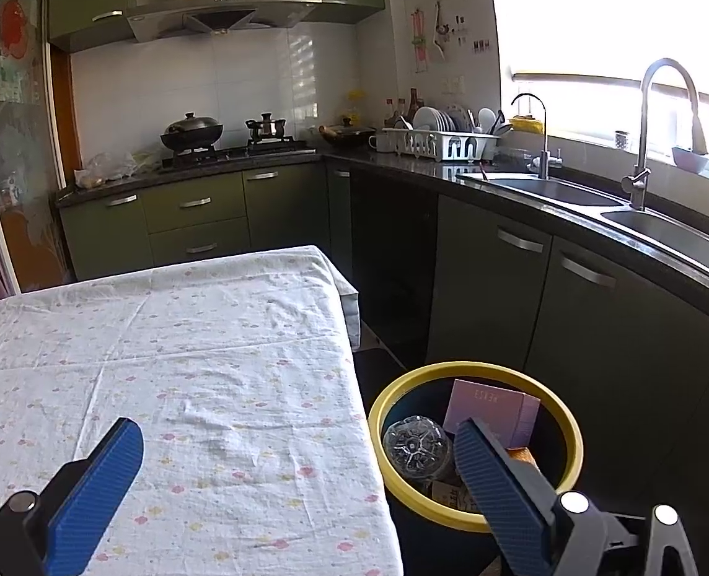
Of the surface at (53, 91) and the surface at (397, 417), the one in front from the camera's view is the surface at (397, 417).
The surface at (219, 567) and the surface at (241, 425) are 5.3in apart.
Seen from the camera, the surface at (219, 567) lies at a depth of 7.1in.
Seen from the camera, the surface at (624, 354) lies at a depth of 21.5in.
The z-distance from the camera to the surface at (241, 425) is 11.9in.
